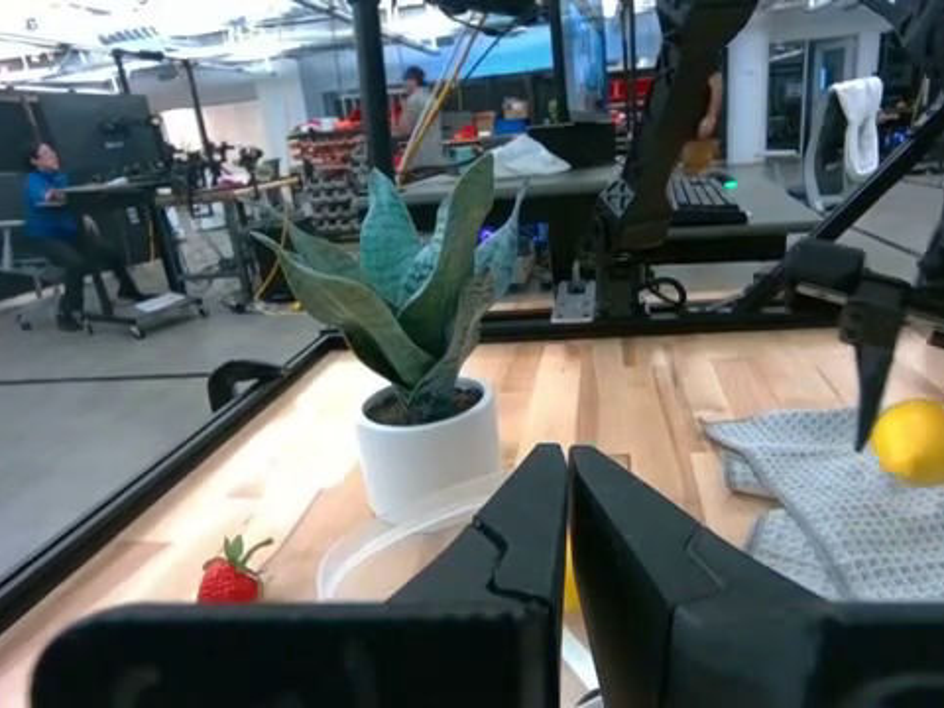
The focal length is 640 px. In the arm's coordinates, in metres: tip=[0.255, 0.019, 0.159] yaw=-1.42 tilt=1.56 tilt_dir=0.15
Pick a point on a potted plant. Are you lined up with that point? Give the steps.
Potted plant: at (404, 301)
Where the gripper would land if lowered vertically: below the picture
Offset right in the picture ≈ -0.080 m
Offset up in the picture ≈ 0.295 m
Picture right, in the arm's axes = (cos(yaw), sin(yaw)) = (cos(-1.42), sin(-1.42)) = (0.150, -0.989)
Picture up, in the arm's axes = (-sin(yaw), cos(yaw)) = (0.989, 0.150)
Move = offset right · picture right + offset up · picture up = -0.080 · (0.150, -0.989) + 0.295 · (0.989, 0.150) = (0.280, 0.123) m
Goal = tip + move = (0.255, 0.019) + (0.280, 0.123) = (0.535, 0.142) m
Distance to move = √(0.280² + 0.123²) = 0.306 m
Lined up (within 0.02 m)? 0.306 ≥ 0.02, so no
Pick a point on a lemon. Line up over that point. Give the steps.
Lemon: at (919, 441)
Where the gripper would land if lowered vertically: below the picture
Offset right in the picture ≈ 0.185 m
Offset up in the picture ≈ 0.183 m
Picture right, in the arm's axes = (cos(yaw), sin(yaw)) = (cos(-1.42), sin(-1.42)) = (0.150, -0.989)
Picture up, in the arm's axes = (-sin(yaw), cos(yaw)) = (0.989, 0.150)
Move = offset right · picture right + offset up · picture up = 0.185 · (0.150, -0.989) + 0.183 · (0.989, 0.150) = (0.209, -0.156) m
Goal = tip + move = (0.255, 0.019) + (0.209, -0.156) = (0.464, -0.137) m
Distance to move = √(0.209² + (-0.156)²) = 0.261 m
Already lined up (within 0.02 m)? 0.261 ≥ 0.02, so no
